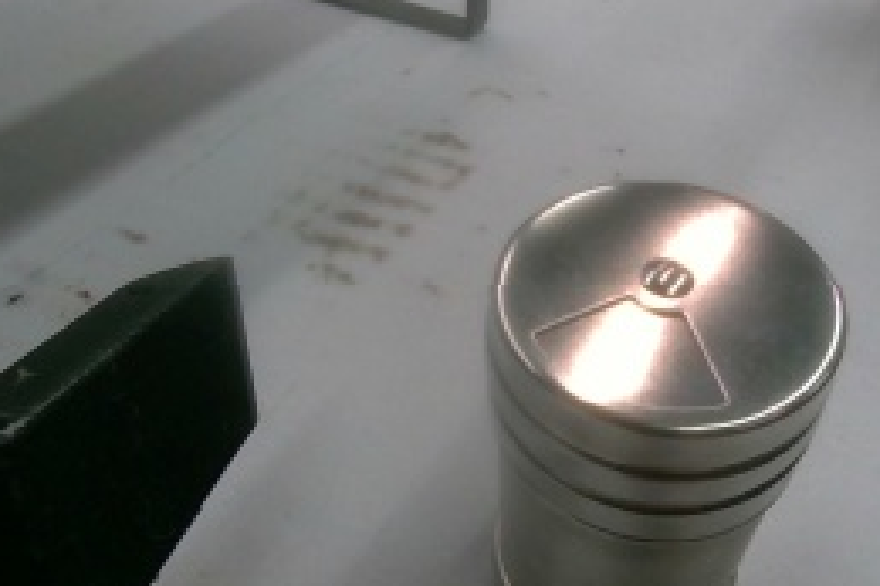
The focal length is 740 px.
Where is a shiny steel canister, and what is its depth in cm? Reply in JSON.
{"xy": [668, 320], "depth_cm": 8.1}
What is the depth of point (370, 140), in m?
0.237
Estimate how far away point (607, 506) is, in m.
0.081
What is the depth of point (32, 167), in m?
0.222
